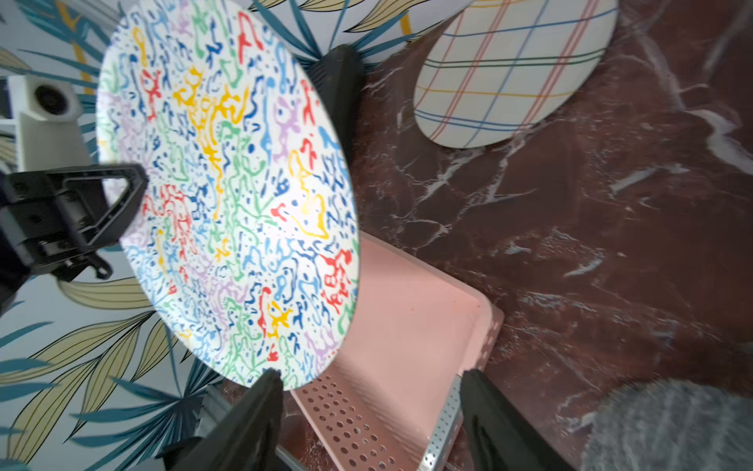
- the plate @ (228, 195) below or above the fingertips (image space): above
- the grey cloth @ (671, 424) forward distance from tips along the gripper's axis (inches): 1.1
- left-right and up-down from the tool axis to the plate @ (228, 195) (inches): left by 3.8 and up by 1.2
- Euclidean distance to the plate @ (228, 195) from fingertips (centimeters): 14.4
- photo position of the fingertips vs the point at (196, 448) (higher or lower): higher
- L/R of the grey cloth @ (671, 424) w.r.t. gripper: right
